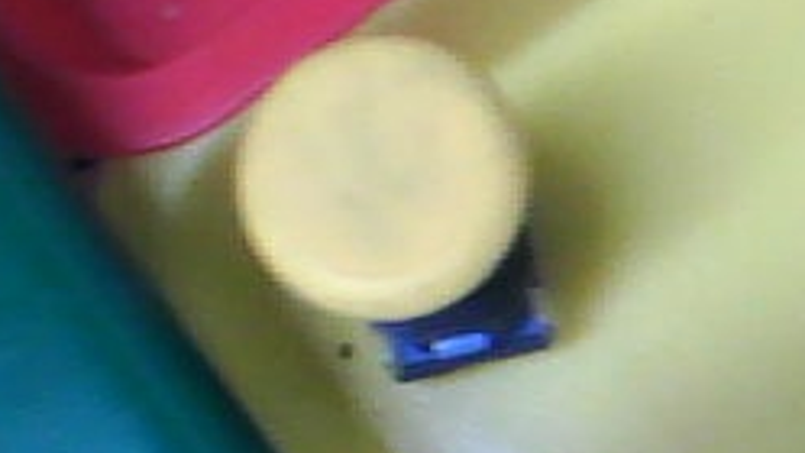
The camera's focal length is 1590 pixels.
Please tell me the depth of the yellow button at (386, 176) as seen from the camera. approximately 20.6 cm
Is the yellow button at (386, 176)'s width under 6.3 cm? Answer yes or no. yes
